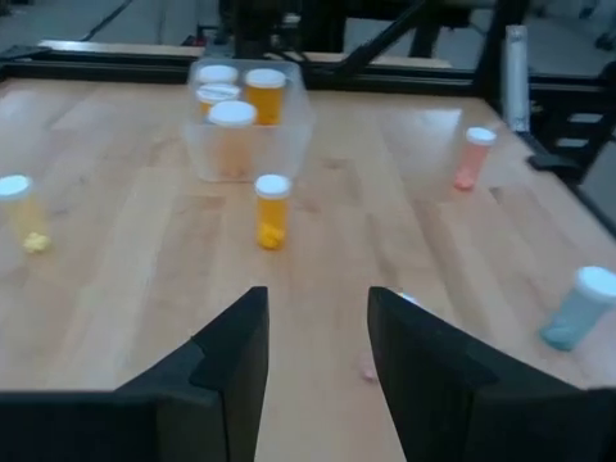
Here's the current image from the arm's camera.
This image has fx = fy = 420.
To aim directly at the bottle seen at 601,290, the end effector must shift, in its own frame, down.
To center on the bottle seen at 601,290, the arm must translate right.
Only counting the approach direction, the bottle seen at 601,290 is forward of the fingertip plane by 5.2 inches.
